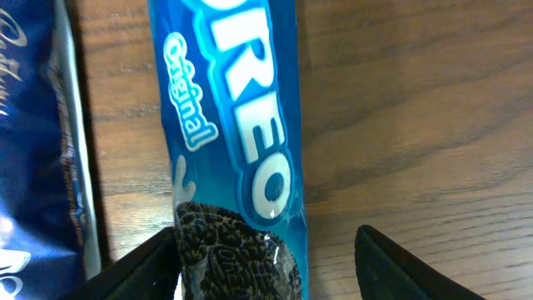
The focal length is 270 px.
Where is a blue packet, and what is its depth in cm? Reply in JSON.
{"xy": [225, 41], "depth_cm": 7.1}
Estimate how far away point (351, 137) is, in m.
0.112
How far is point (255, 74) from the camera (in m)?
0.073
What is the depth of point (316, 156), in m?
0.112
